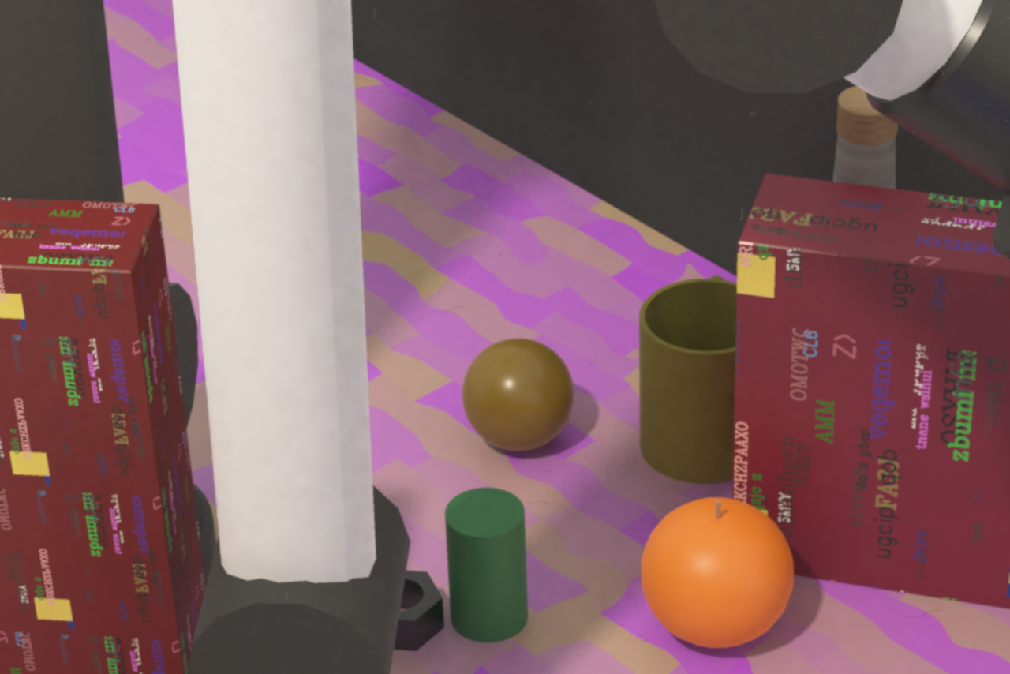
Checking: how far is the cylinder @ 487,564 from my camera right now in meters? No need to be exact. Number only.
1.4
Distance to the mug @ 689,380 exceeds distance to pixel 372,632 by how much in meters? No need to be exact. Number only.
0.3
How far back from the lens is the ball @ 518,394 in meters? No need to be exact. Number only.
1.5
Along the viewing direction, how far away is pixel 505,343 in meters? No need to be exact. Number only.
1.5
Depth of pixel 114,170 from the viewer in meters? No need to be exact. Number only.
1.3
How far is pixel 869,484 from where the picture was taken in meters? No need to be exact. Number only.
1.4
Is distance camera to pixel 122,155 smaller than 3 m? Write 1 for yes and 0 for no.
1
